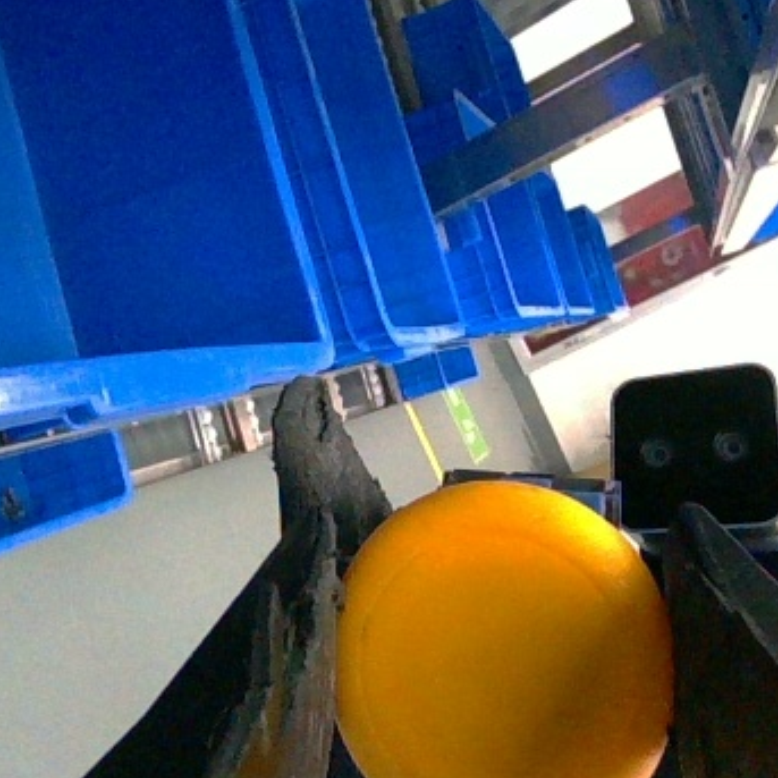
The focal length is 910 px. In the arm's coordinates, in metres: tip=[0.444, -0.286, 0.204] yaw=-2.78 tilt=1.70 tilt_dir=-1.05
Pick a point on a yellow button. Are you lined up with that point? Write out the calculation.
Yellow button: at (504, 667)
Spot straight below the gripper: (488, 523)
Offset right in the picture ≈ 0.006 m
Offset up in the picture ≈ -0.016 m
Picture right, in the arm's axes = (cos(yaw), sin(yaw)) = (cos(-2.78), sin(-2.78)) = (-0.935, -0.354)
Picture up, in the arm's axes = (-sin(yaw), cos(yaw)) = (0.354, -0.935)
Move = offset right × picture right + offset up × picture up = 0.006 × (-0.935, -0.354) + (-0.016) × (0.354, -0.935) = (-0.011, 0.013) m
Target = tip + move = (0.444, -0.286) + (-0.011, 0.013) = (0.433, -0.273) m
Distance to move = √((-0.011)² + 0.013²) = 0.017 m
Lined up (within 0.02 m)? 0.017 < 0.02, so yes
